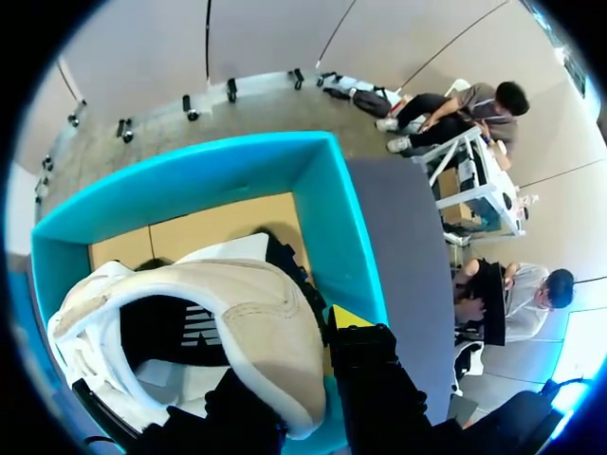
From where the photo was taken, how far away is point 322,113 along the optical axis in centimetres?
127.6

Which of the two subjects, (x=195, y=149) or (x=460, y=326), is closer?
(x=195, y=149)

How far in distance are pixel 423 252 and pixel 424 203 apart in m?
0.106

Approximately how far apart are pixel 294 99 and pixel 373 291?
1.492m

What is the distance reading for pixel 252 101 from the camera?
1.098 m

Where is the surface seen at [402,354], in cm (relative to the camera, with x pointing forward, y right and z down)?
(30.9, 16.6, 23.3)

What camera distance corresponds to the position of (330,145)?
15.0 centimetres

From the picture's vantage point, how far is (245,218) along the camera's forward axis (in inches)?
9.80

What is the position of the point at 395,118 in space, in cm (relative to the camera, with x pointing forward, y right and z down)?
(139.6, 67.2, -97.9)

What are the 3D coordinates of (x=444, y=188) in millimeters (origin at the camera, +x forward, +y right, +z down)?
(959, 733, -259)

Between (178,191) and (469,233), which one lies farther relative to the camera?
(469,233)

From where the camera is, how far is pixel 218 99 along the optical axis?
101.5 cm

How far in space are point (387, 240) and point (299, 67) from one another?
150.8 cm

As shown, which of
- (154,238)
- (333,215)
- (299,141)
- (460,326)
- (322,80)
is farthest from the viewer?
(322,80)

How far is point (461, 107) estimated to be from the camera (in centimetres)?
92.0

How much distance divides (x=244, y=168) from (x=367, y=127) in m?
1.544

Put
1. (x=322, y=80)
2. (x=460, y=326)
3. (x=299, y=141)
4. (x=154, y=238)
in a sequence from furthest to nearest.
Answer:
(x=322, y=80), (x=460, y=326), (x=154, y=238), (x=299, y=141)

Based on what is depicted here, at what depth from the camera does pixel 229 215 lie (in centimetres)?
24.2

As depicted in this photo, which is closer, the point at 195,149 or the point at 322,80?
the point at 195,149

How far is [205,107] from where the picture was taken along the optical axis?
3.204ft

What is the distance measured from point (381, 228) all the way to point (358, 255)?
195mm

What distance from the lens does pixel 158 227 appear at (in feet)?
0.673

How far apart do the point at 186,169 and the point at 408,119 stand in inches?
64.80
